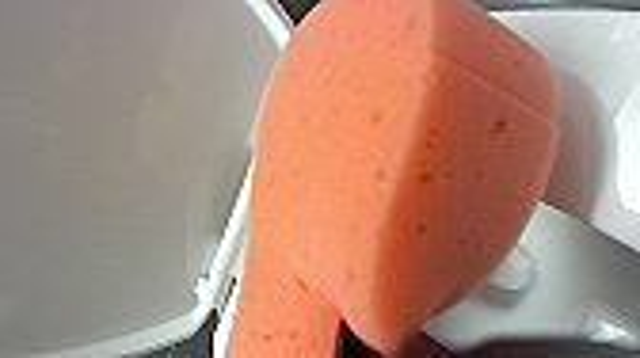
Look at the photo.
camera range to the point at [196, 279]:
33.1 cm.
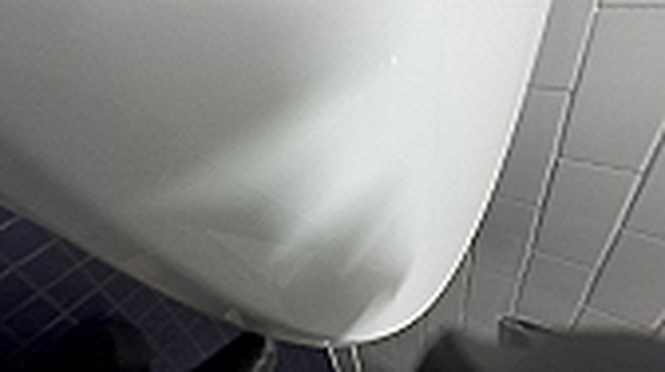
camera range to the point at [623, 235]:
40.8 cm.
